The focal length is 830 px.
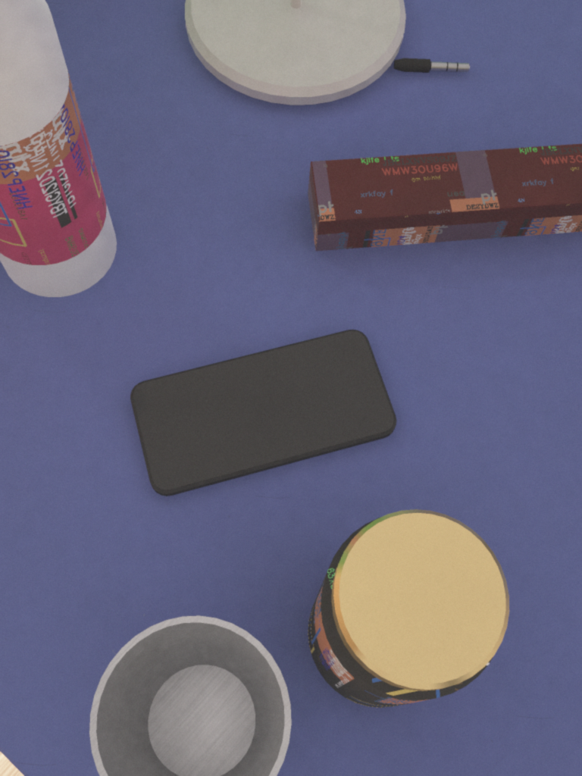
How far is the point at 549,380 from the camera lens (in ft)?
1.74

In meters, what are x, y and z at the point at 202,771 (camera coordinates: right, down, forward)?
(-0.046, 0.200, 0.432)

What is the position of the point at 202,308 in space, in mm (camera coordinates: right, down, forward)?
(-58, -52, 540)

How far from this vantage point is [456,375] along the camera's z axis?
1.733ft

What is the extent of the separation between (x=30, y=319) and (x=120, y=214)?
9.6cm

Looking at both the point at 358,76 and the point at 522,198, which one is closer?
the point at 522,198

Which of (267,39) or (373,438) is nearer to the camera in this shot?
(373,438)

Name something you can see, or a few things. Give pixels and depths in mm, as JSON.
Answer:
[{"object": "phone", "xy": [261, 411], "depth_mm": 505}, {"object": "plug", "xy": [428, 66], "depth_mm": 615}]

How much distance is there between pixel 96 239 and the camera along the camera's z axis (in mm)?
513

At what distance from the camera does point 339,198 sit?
1.748 feet

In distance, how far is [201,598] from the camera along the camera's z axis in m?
0.47

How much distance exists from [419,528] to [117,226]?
32.5 centimetres

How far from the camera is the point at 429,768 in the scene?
0.44m

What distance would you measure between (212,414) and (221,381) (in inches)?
0.87

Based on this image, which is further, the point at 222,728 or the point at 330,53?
the point at 330,53

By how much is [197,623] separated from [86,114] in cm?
38.6

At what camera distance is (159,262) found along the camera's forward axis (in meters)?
0.55

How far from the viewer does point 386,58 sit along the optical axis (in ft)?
1.99
